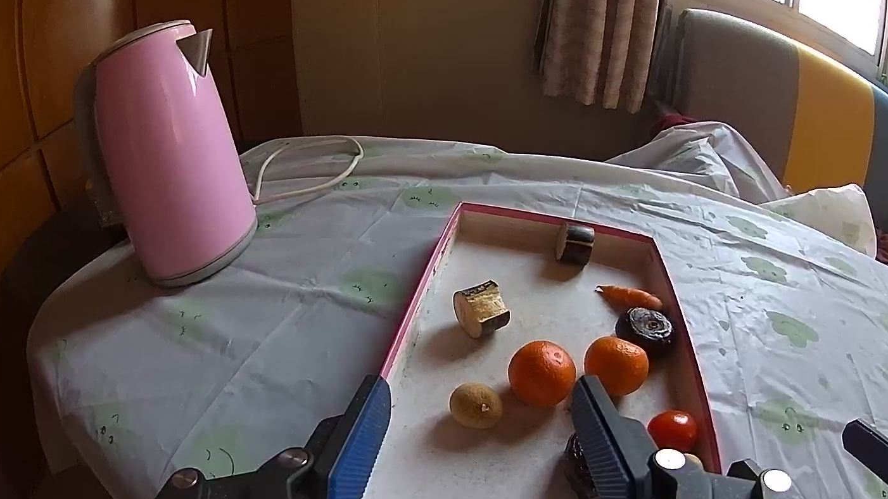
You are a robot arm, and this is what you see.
Operator: camera to the small yellow fruit seen at x=475, y=406 distance pls
In m, please. Tell me briefly.
Robot: Looks like 0.200 metres.
Operator: Before I do anything, I need to know how wide the small yellow fruit seen at x=475, y=406 is. In m, please. Tell me briefly.
Robot: About 0.028 metres across.
Operator: How far away does the pink electric kettle sit from the point where this was shot (m)? Tell me briefly.
Robot: I'd say 0.267 metres.
